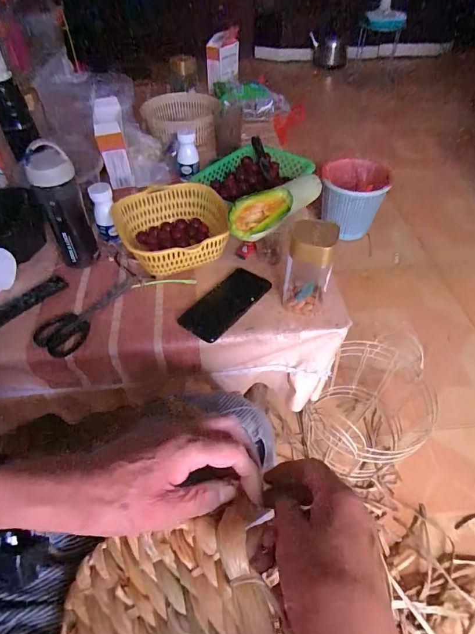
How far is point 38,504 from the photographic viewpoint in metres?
0.27

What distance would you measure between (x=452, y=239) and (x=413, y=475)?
85.1 cm

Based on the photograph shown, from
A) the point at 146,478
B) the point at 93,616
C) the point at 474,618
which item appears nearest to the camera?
the point at 146,478

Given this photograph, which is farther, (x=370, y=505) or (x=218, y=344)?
(x=370, y=505)

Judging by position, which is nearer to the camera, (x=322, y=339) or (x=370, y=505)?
(x=322, y=339)

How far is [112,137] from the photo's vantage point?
0.77 meters

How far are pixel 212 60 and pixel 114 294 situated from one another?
0.93 metres

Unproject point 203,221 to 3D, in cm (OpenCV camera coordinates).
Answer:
(-6.7, -19.1, 76.2)

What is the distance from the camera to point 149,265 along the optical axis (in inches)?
25.00

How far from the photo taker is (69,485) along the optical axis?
27.2 cm

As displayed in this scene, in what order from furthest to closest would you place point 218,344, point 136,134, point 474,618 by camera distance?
1. point 136,134
2. point 474,618
3. point 218,344

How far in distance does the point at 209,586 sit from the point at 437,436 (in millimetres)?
778

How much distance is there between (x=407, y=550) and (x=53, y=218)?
0.91 m

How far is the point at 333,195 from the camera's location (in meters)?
1.29

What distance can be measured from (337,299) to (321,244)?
0.13 meters

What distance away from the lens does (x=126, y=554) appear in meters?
0.31

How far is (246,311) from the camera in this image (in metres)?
0.61

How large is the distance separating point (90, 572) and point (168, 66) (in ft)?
3.83

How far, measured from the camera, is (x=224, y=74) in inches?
48.65

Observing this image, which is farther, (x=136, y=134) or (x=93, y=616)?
(x=136, y=134)

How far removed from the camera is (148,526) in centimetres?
27.5

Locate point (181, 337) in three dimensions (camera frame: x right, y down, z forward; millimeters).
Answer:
(-86, 31, 580)

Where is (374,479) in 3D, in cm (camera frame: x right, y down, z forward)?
(30.3, 35.8, 83.6)
